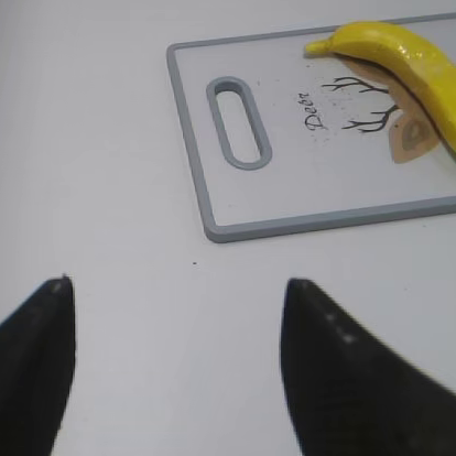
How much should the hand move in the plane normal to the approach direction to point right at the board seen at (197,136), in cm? Move the gripper 2.0cm to the right and 5.5cm down.
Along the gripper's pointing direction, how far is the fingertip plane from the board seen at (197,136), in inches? Estimated 13.3in.
